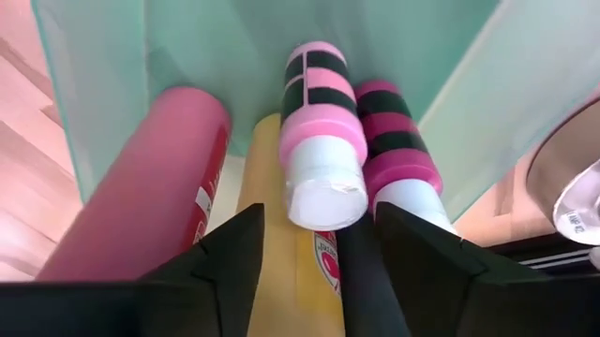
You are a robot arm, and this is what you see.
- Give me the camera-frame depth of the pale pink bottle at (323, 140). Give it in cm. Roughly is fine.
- 11 centimetres
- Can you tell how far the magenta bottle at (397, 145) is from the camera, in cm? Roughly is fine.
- 13 centimetres
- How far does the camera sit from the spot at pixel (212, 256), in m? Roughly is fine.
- 0.07 metres
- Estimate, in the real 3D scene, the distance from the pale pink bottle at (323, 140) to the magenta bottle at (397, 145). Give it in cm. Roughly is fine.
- 4 centimetres
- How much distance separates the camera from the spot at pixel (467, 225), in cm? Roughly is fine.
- 27 centimetres
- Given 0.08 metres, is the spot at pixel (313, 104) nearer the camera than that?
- no
